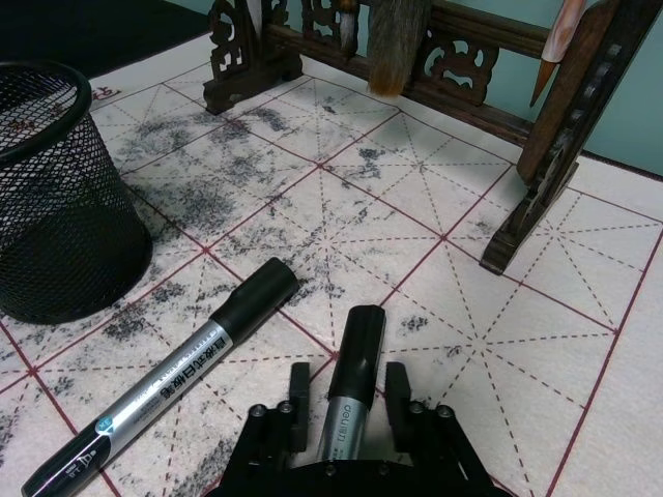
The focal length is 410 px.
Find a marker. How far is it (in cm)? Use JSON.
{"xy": [252, 302], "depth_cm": 19.7}
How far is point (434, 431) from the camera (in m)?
0.129
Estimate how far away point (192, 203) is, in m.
0.265
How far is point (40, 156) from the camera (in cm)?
15.2
